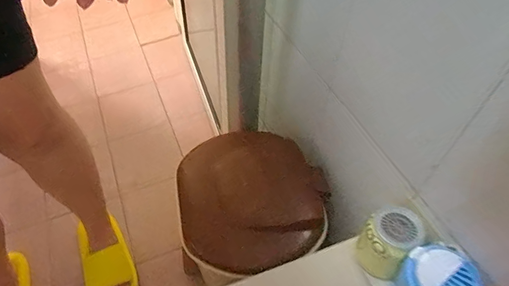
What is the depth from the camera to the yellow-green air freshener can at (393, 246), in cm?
47.7
